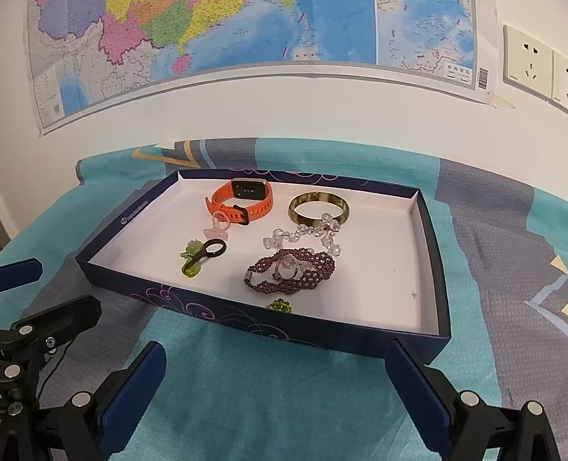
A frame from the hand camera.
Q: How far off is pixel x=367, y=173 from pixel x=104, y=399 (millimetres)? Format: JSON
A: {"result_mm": 355}
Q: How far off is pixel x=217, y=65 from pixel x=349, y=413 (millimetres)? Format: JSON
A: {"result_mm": 421}
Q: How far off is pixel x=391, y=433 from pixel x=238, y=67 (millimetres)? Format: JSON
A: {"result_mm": 423}
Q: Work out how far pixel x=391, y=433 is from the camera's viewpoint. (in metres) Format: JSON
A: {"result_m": 0.106}
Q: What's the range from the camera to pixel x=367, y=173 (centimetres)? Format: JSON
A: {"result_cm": 34.4}
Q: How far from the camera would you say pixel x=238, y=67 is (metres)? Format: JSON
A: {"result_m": 0.329}
